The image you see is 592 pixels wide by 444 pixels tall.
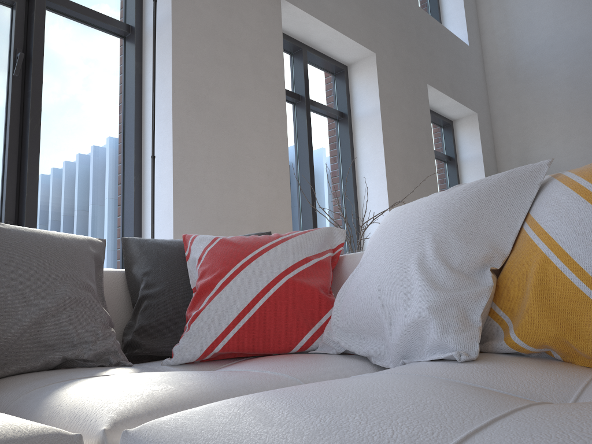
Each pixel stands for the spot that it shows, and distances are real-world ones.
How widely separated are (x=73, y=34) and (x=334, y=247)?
2505 millimetres

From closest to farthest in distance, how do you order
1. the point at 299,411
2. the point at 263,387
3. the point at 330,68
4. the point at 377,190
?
the point at 299,411
the point at 263,387
the point at 377,190
the point at 330,68

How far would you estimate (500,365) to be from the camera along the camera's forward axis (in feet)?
2.77

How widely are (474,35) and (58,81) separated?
5791 mm

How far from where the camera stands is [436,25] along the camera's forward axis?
6120 millimetres

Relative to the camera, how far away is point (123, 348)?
58.8 inches

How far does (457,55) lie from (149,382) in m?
6.49

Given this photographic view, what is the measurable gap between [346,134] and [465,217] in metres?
4.05

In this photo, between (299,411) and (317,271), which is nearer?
(299,411)

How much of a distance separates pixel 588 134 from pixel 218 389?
6.51 meters

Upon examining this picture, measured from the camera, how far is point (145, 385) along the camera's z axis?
2.74 ft

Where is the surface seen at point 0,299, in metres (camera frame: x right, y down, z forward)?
(-0.68, 0.18, 1.17)

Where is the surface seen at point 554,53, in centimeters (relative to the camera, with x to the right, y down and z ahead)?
(326, -213, 647)

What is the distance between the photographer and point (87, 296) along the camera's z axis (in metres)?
1.32

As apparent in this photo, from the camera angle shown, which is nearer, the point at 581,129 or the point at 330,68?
the point at 330,68

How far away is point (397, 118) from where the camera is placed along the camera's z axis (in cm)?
506

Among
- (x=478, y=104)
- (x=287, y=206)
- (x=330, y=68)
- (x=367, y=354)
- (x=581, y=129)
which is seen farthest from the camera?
(x=478, y=104)

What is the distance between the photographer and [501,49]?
22.8 feet

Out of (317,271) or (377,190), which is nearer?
(317,271)

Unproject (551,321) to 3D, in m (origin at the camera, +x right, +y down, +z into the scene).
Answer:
(0.43, 0.17, 0.86)

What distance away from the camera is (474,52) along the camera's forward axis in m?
6.91

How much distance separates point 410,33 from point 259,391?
5.40 m

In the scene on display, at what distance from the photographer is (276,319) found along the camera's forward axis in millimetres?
1335
